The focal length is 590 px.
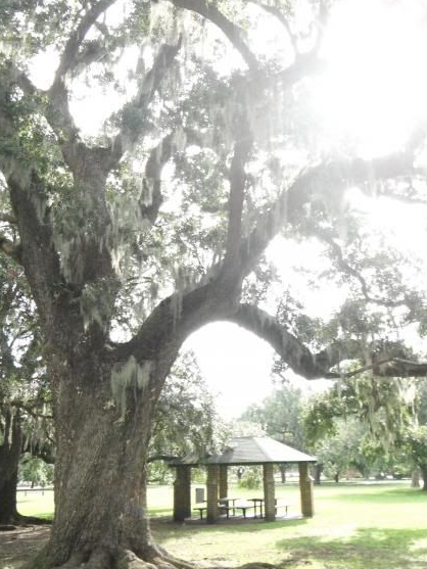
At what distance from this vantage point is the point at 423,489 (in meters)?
40.2

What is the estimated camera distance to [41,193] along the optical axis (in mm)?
9758

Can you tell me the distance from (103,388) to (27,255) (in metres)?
2.56

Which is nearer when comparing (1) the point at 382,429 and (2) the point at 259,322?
(2) the point at 259,322

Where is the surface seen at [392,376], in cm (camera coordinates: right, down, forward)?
(373, 191, 1215)

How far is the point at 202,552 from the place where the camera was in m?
13.5

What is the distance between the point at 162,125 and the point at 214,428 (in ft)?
40.1

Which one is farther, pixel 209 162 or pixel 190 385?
pixel 190 385

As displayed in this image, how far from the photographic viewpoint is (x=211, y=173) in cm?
1152

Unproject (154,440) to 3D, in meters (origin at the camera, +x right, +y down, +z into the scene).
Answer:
(-2.18, 5.83, 22.43)

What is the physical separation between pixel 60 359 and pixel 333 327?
516 cm

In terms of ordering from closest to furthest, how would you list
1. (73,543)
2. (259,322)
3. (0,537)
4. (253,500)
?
(73,543) < (259,322) < (0,537) < (253,500)

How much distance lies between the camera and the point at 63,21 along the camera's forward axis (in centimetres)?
1122

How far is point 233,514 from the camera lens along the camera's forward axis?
2531 cm

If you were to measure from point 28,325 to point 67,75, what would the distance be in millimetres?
6262

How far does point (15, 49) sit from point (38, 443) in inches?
648

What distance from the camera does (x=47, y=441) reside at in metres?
24.0

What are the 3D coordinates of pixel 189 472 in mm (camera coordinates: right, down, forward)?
(-888, 7097, 22686)

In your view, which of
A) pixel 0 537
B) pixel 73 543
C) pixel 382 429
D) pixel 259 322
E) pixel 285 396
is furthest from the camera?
pixel 285 396

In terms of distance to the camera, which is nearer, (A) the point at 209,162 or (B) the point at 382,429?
(A) the point at 209,162

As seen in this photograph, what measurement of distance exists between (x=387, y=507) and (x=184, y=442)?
38.0ft

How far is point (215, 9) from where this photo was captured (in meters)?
9.56

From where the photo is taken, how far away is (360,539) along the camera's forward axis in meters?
14.9
